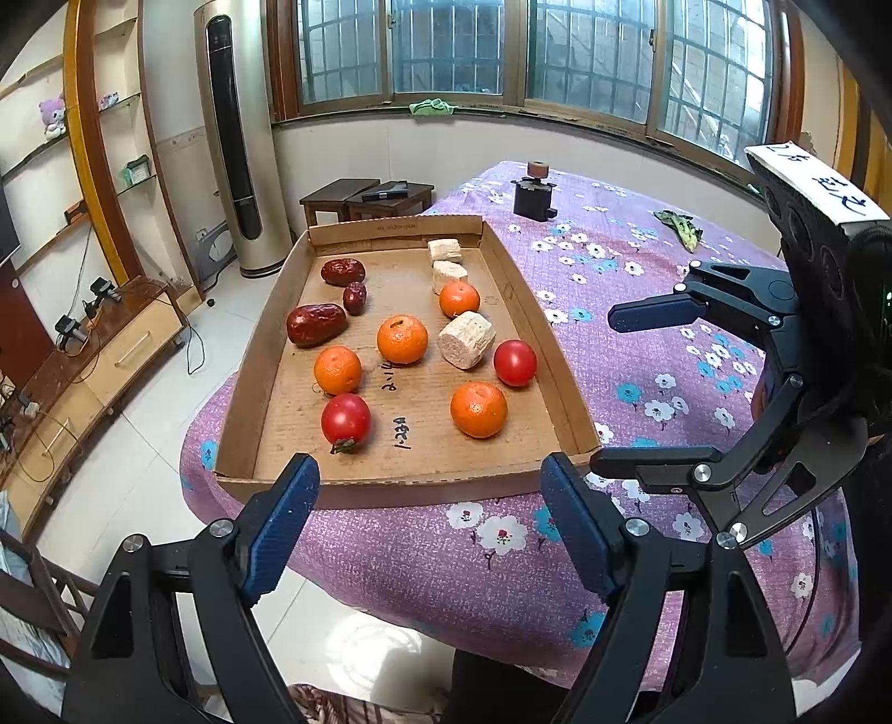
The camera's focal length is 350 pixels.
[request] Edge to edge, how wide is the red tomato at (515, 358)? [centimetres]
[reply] 2.9 cm.
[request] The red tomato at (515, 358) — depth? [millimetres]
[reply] 221 mm.
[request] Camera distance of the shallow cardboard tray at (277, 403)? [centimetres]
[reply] 22.7 cm.
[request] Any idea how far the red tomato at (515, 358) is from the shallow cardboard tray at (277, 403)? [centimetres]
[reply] 16.7 cm.
